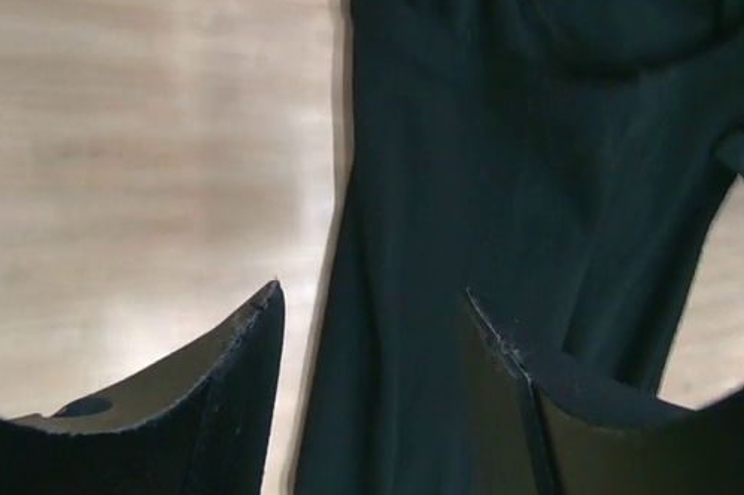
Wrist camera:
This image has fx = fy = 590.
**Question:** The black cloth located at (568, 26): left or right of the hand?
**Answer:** Right

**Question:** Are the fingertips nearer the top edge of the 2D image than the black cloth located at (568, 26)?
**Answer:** No

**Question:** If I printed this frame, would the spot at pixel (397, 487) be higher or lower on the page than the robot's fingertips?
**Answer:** Lower

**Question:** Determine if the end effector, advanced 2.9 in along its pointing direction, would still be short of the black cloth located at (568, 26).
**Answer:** Yes

